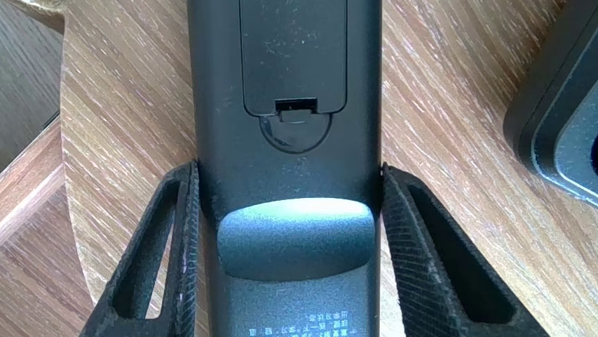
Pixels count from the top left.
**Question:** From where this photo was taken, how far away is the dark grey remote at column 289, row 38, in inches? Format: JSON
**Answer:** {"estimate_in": 4.4}

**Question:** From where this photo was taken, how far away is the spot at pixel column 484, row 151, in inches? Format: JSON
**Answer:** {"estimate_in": 6.5}

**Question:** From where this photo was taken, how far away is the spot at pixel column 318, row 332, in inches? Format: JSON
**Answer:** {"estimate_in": 4.8}

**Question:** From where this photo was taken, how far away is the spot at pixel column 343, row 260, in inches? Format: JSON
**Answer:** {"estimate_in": 4.7}

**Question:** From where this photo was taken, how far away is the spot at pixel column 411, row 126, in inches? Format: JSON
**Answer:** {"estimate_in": 6.3}

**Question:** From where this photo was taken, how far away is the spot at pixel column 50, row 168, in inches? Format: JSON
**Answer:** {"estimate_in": 6.4}

